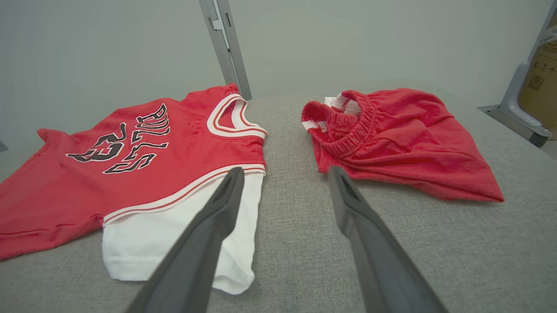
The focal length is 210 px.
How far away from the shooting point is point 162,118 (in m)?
0.332

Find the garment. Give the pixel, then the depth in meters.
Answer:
[183, 151], 0.268 meters

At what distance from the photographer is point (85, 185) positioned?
9.71 inches

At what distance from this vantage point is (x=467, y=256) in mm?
144

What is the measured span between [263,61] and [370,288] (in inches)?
24.22

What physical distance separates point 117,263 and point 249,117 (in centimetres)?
23.4

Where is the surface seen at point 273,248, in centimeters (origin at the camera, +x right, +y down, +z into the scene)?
(-0.4, 7.3, 16.6)

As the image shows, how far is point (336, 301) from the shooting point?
5.39 inches

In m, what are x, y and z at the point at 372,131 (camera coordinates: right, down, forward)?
(0.087, -0.021, 0.198)

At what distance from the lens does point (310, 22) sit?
54.5 centimetres

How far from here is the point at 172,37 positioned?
1.715 feet

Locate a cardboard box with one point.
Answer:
(540, 78)

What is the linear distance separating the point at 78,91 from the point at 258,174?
2.251 ft

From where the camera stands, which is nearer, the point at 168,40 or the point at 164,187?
the point at 164,187

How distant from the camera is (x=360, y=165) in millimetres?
188

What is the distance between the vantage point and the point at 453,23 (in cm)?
56.2

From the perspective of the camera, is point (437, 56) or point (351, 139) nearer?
point (351, 139)

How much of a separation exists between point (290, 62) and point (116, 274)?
58.8 cm

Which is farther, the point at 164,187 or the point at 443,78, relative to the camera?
the point at 443,78
